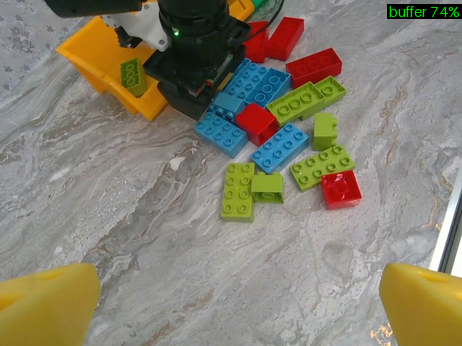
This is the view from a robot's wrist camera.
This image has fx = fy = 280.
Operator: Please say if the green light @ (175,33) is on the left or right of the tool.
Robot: left
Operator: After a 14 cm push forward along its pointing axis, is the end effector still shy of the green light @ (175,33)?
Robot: yes
